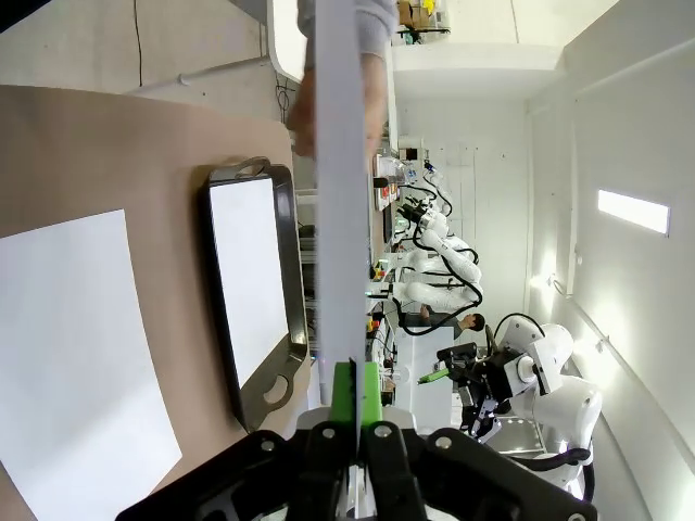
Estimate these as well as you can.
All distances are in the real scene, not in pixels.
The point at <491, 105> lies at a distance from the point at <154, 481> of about 4.35 m.
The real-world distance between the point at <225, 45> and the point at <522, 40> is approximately 2.65 m.
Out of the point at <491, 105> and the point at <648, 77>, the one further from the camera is the point at <491, 105>.
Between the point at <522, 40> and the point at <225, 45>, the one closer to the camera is the point at <225, 45>.
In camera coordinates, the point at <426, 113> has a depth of 3.97 m.
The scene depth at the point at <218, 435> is 0.50 m.
